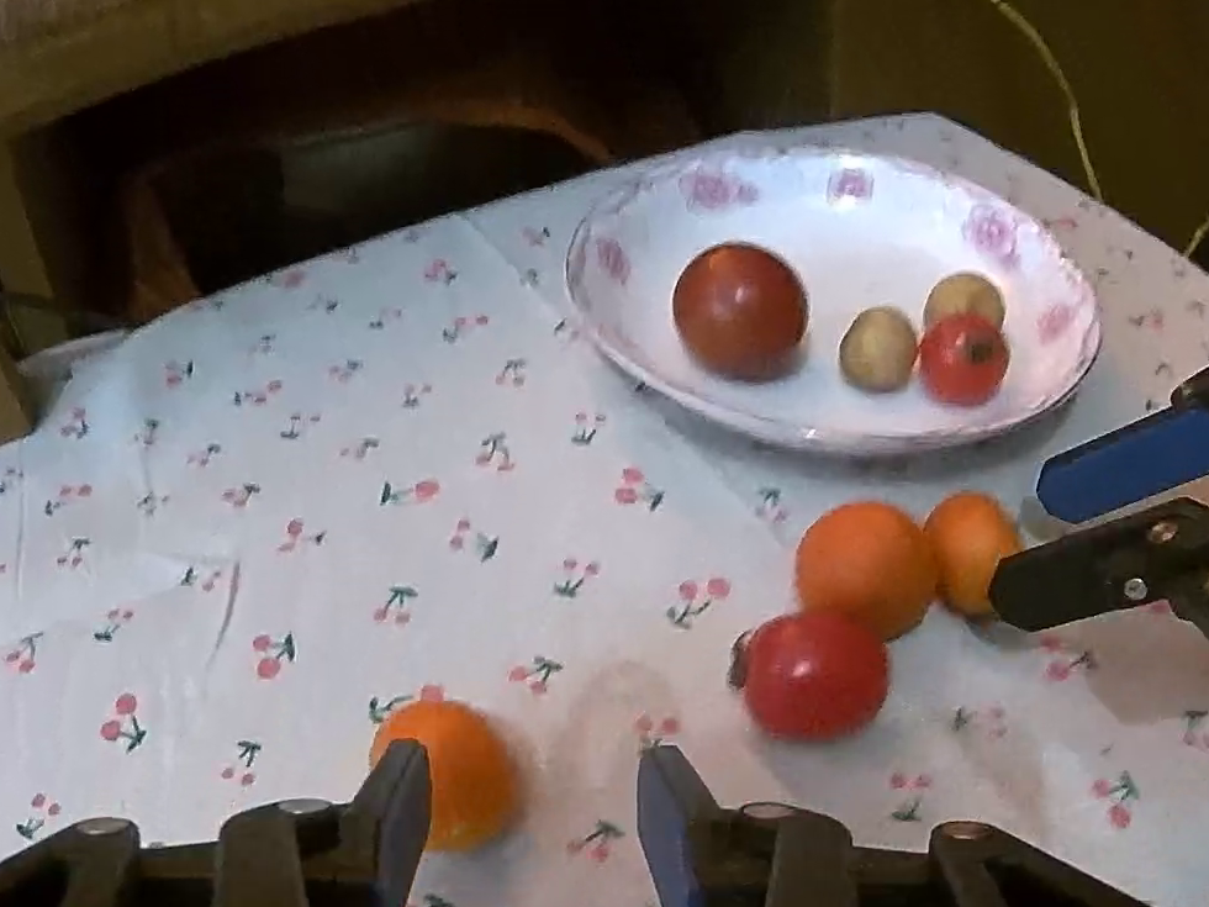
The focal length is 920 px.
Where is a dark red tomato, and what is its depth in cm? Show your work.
Position in the image: (738, 310)
Edge pixels: (673, 295), (806, 328)
Span in pixels = sqrt((806 - 673)^2 + (328 - 295)^2) = 137 px
Physical span ≈ 4.3 cm
Depth = focal length * physical span / span in pixels = 920 * 4.3 / 137 = 28.9 cm
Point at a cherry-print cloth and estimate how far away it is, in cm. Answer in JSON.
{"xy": [232, 558], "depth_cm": 26.4}
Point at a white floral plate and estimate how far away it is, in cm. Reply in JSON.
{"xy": [1056, 274], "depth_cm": 27.6}
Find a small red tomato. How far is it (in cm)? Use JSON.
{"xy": [962, 357], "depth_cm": 25.1}
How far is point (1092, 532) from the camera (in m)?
0.16
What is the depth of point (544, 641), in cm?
23.5
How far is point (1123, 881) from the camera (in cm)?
16.8
